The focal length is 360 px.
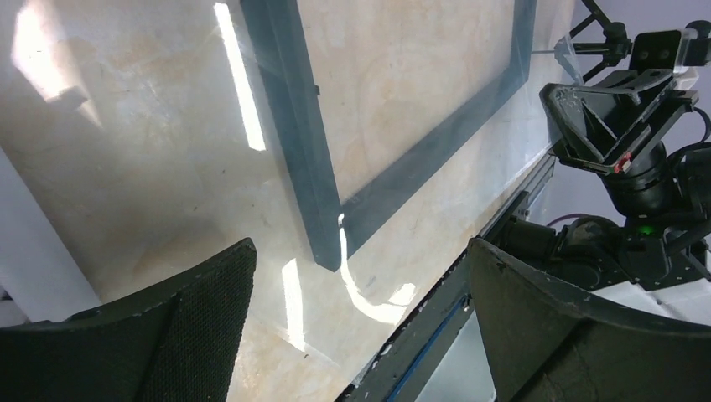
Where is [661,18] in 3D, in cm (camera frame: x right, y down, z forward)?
(46.3, -28.2, 55.2)

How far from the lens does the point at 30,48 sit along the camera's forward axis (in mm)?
93

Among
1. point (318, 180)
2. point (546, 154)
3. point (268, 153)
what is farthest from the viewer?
point (546, 154)

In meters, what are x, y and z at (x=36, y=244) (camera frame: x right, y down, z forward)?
(-0.093, 0.013, 0.102)

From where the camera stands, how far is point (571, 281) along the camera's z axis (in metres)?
0.436

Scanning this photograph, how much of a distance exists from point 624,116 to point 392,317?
0.266m

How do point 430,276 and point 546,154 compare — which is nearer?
point 430,276

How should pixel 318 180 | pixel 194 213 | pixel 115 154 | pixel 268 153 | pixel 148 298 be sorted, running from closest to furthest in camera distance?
1. pixel 148 298
2. pixel 115 154
3. pixel 194 213
4. pixel 268 153
5. pixel 318 180

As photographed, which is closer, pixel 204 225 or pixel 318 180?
pixel 204 225

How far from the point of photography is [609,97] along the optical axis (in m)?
0.307

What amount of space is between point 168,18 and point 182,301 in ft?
0.297

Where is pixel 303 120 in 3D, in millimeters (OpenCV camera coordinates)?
(-28, -38, 172)

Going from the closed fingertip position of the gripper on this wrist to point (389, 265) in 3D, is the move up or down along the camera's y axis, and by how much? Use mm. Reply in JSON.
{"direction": "down", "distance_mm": 30}

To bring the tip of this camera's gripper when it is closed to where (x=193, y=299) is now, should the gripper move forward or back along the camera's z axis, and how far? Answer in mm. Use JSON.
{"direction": "back", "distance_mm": 57}

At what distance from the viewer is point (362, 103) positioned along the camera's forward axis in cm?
20.6

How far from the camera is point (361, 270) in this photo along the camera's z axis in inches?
9.90

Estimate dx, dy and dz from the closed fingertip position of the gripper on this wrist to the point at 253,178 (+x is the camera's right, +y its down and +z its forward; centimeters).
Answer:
(-4.7, -2.9, 1.0)

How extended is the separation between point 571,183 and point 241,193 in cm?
76.1

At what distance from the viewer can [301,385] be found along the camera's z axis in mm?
227

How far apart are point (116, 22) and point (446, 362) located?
1.509 ft

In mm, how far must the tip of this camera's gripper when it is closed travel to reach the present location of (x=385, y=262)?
130

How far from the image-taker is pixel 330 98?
185mm

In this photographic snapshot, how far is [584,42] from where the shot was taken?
0.475 meters

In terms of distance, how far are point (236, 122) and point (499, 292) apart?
0.381 feet

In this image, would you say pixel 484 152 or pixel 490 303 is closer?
pixel 490 303

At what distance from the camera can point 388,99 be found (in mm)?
225
